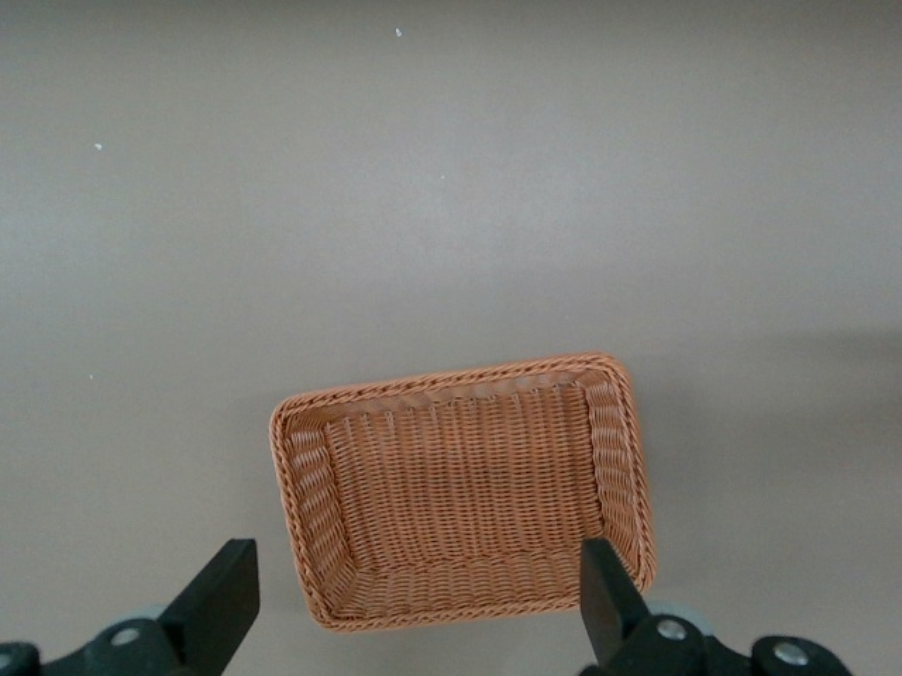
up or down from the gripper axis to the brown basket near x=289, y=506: down
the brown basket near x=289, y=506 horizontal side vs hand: left
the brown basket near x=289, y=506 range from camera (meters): 0.524
